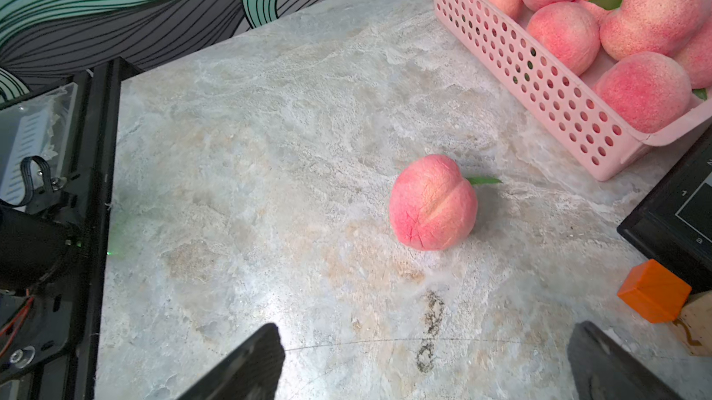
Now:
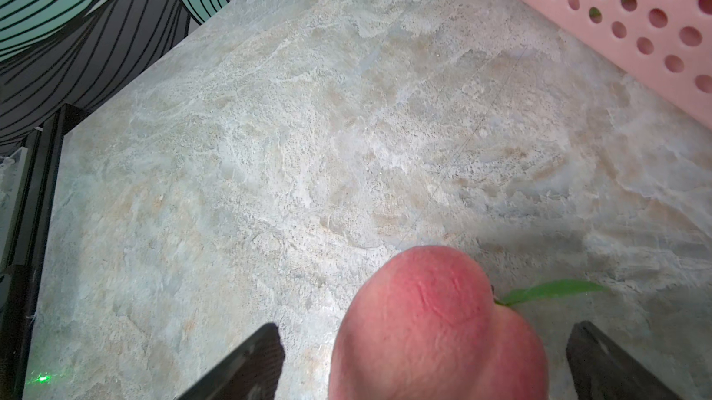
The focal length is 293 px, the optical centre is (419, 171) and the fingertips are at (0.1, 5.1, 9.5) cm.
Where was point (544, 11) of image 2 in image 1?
[494, 72]
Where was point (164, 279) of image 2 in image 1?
[239, 185]
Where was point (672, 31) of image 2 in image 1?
[541, 93]
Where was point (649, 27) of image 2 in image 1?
[534, 90]
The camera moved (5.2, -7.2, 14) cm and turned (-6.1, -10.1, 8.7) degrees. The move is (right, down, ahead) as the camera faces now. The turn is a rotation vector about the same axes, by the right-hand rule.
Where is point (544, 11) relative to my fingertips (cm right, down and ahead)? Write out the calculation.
Match in image 1: (494, 72)
Lens distortion: small
Without the rotation = (494, 72) rotated by (6.1, 10.1, -8.7) degrees = (537, 13)
Disparity in x = 537 - 544 = -7 px, too small to triangulate
Estimated depth ≈ 18.3 cm
Right of the camera ≈ 7.8 cm
Down from the camera ≈ -9.3 cm
From the fingertips = (right, down, depth) - fingertips = (7.8, -9.3, 18.3) - (0.1, 5.1, 9.5) = (7.7, -14.4, 8.8) cm
Between the fingers? no
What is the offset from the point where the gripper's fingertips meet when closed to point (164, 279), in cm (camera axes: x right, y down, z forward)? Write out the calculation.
Match in image 1: (239, 185)
Lens distortion: small
Without the rotation = (239, 185) rotated by (6.1, 10.1, -8.7) degrees = (306, 175)
Disparity in x = 306 - 164 = 142 px
Pixels from centre = 306 - 419 = -113 px
Depth = (focal length × move right - pixels from centre × move ahead) / disparity = (293 × 5.2 - (-113) × 14) / 142 = (1523.6 - (-1582)) / 142 = 3105.6 / 142 = 21.9 cm
Right of the camera ≈ -19.2 cm
Down from the camera ≈ 7.5 cm
From the fingertips = (right, down, depth) - fingertips = (-19.2, 7.5, 21.9) - (0.1, 5.1, 9.5) = (-19.3, 2.4, 12.4) cm
Between the fingers? no
